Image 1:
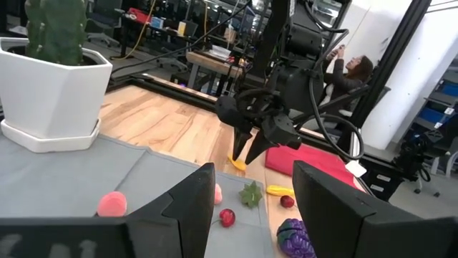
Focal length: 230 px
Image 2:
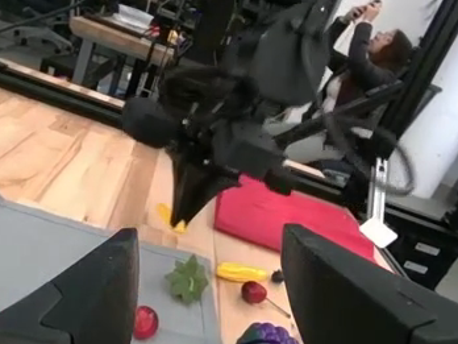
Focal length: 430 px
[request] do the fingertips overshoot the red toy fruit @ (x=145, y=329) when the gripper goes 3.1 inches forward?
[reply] No
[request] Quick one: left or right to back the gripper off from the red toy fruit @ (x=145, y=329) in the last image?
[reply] right
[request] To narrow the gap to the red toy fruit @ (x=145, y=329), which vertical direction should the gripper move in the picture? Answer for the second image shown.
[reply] down
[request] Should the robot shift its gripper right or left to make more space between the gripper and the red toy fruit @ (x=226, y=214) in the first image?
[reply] right
